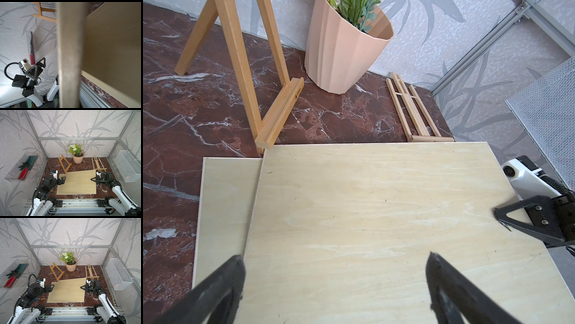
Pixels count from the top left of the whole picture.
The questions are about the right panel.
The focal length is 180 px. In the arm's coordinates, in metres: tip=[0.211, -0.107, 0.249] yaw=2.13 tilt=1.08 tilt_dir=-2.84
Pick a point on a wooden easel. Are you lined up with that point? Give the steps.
Wooden easel: at (241, 69)
Spot straight below the gripper: (271, 273)
Offset right in the picture ~ -0.095 m
Offset up in the picture ~ 0.223 m
Picture right, in the arm's axes = (cos(yaw), sin(yaw)) = (cos(2.13), sin(2.13)) = (-0.531, 0.848)
Picture up, in the arm's axes = (-sin(yaw), cos(yaw)) = (-0.848, -0.531)
Move = offset right * picture right + offset up * picture up = -0.095 * (-0.531, 0.848) + 0.223 * (-0.848, -0.531) = (-0.139, -0.199) m
New position = tip + move = (0.211, -0.107) + (-0.139, -0.199) = (0.072, -0.306) m
Length of the move = sqrt((-0.139)**2 + (-0.199)**2) = 0.243 m
Lined up (within 0.02 m)? 0.243 >= 0.02, so no
